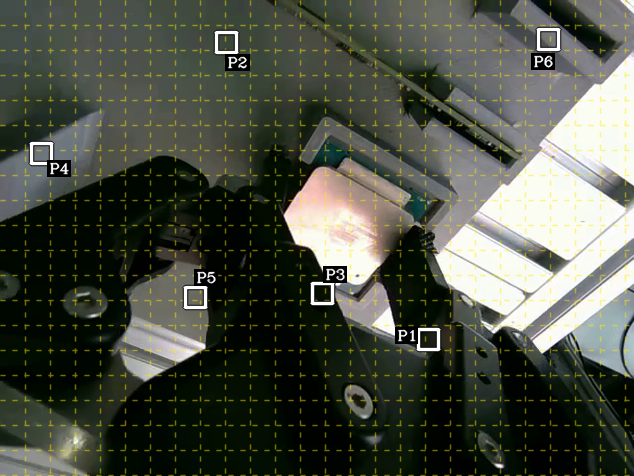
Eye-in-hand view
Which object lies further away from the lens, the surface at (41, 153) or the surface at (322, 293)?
surface at (41, 153)
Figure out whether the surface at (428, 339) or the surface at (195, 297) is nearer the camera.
surface at (428, 339)
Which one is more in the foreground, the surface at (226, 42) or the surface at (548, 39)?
surface at (548, 39)
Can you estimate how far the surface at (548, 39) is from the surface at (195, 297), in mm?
165
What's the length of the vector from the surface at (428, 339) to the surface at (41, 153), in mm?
125
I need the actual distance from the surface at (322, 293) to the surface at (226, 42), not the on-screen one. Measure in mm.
92
